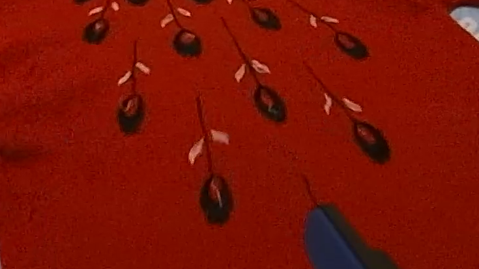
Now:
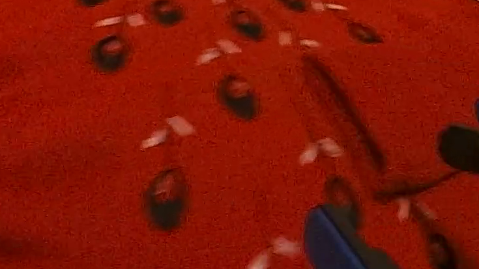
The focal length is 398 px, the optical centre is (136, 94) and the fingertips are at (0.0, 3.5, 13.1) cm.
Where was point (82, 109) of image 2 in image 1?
[78, 69]
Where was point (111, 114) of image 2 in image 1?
[96, 69]
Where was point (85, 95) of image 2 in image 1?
[79, 60]
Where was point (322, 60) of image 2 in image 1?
[262, 8]
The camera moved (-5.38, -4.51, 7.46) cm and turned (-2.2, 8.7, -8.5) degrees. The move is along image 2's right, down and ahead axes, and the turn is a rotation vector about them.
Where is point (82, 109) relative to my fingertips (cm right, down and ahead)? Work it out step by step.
In image 1: (78, 69)
Lens distortion: small
Corrected for the turn = (78, 69) rotated by (2.2, -8.7, 8.5) degrees = (20, 39)
Shift in y = 39 − 109 = -70 px
Pixels from centre = 39 − 94 = -55 px
Depth = (focal length × move down − pixels from centre × move ahead) / shift = (398 × (-4.51) − (-55) × 7.46) / (-70) = (-1794.98 − (-410.3)) / (-70) = -1384.68 / (-70) = 19.8 cm
Right of the camera = (x − centre x) × depth / focal length = (82 − 136) × 19.8 / 398 = -2.7 cm
Down from the camera = (y − centre y) × depth / focal length = (109 − 94) × 19.8 / 398 = 0.7 cm
Offset = (right, down, depth) − fingertips = (-2.7, 0.7, 19.8) − (0.0, 3.5, 13.1) = (-2.7, -2.8, 6.7) cm
Between the fingers? no
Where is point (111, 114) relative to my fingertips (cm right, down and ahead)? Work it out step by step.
In image 1: (96, 69)
Lens distortion: small
Corrected for the turn = (96, 69) rotated by (2.2, -8.7, 8.5) degrees = (39, 42)
Shift in x = 39 − 111 = -72 px
Pixels from centre = 39 − 136 = -97 px
Depth = (focal length × move right − pixels from centre × move ahead) / shift = (398 × (-5.38) − (-97) × 7.46) / (-72) = (-2141.24 − (-723.62)) / (-72) = -1417.62 / (-72) = 19.7 cm
Right of the camera = (x − centre x) × depth / focal length = (111 − 136) × 19.7 / 398 = -1.2 cm
Down from the camera = (y − centre y) × depth / focal length = (114 − 94) × 19.7 / 398 = 1.0 cm
Offset = (right, down, depth) − fingertips = (-1.2, 1.0, 19.7) − (0.0, 3.5, 13.1) = (-1.2, -2.5, 6.6) cm
Between the fingers? no
